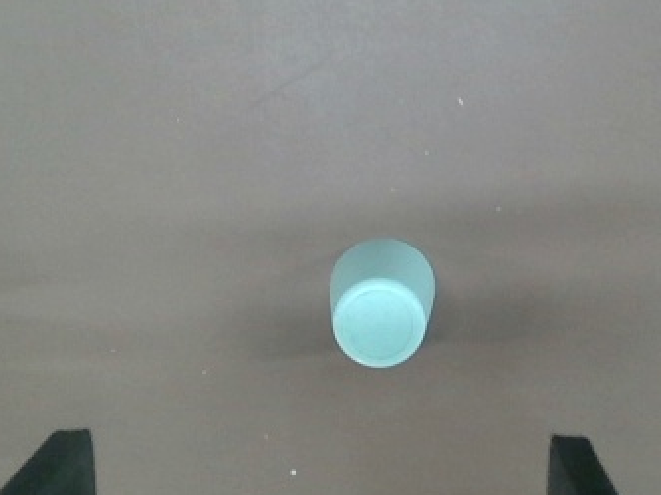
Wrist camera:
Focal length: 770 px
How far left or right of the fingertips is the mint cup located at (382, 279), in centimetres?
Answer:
right 1.5
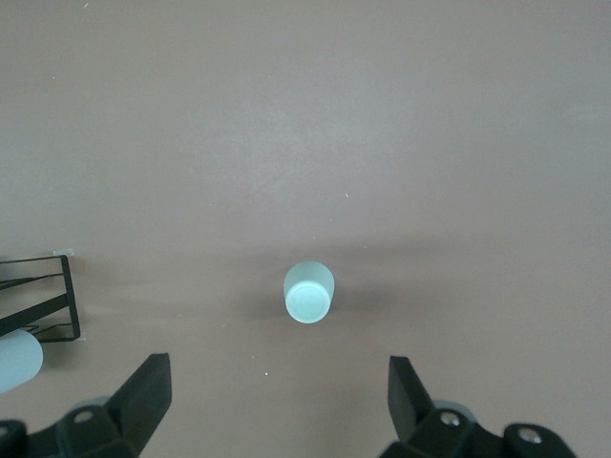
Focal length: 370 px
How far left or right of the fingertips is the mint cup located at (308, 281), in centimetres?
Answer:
right 1.5
